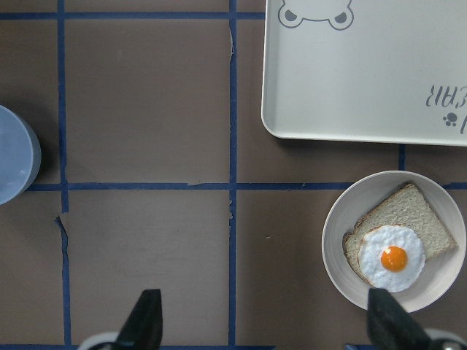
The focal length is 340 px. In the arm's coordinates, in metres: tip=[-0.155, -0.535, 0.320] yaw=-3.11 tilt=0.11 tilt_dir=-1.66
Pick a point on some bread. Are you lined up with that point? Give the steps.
Bread: at (406, 208)
Going straight down, the gripper lands at: (243, 215)
Gap right in the image ≈ 0.221 m
Gap up in the image ≈ 0.007 m
Image right, in the arm's axes = (cos(yaw), sin(yaw)) = (cos(-3.11), sin(-3.11)) = (-1.000, -0.032)
Image up, in the arm's axes = (-sin(yaw), cos(yaw)) = (0.032, -1.000)
Move = gap right · image right + gap up · image up = 0.221 · (-1.000, -0.032) + 0.007 · (0.032, -1.000) = (-0.221, -0.014) m
Goal = tip + move = (-0.155, -0.535) + (-0.221, -0.014) = (-0.376, -0.549) m
Distance to move = √((-0.221)² + (-0.014)²) = 0.221 m
Lined up (within 0.02 m)? 0.221 ≥ 0.02, so no
